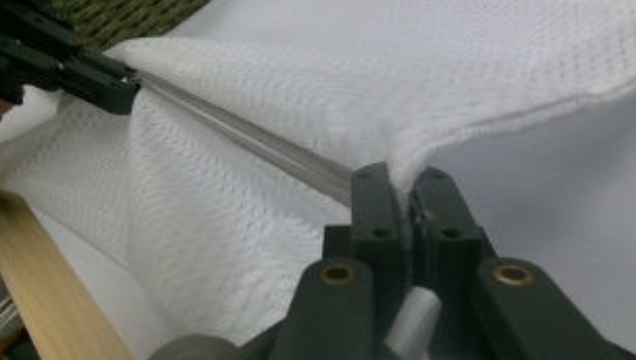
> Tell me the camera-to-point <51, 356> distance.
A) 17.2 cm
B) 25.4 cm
B
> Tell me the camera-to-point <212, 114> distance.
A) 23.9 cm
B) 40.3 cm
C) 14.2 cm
A
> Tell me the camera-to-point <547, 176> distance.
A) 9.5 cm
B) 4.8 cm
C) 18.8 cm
C
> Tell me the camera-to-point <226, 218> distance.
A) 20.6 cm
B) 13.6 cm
A
